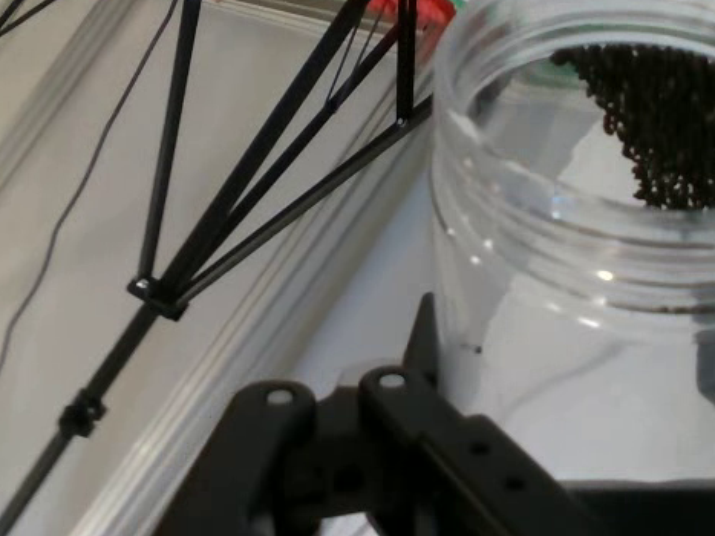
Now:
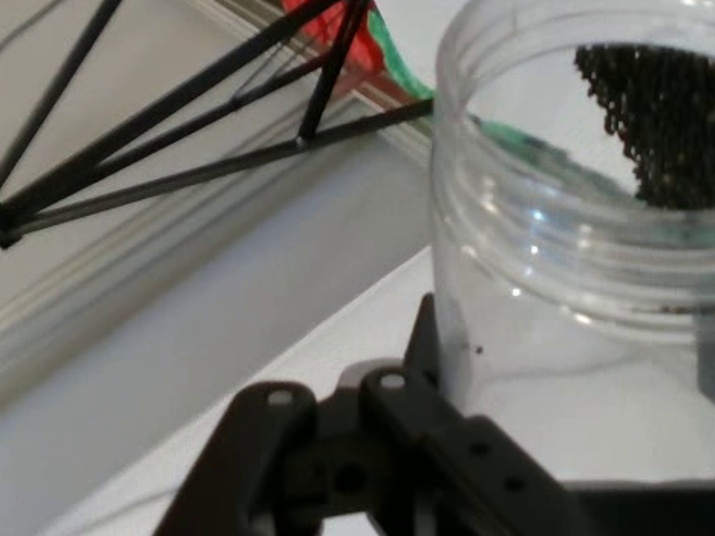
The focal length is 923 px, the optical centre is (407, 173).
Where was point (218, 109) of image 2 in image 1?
[317, 117]
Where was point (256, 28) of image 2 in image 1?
[327, 22]
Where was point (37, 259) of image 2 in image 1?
[214, 309]
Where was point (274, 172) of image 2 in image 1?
[392, 154]
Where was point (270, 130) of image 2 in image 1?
[374, 117]
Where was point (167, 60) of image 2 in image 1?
[260, 82]
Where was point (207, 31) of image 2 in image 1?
[285, 41]
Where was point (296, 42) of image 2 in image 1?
[367, 21]
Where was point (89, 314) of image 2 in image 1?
[276, 346]
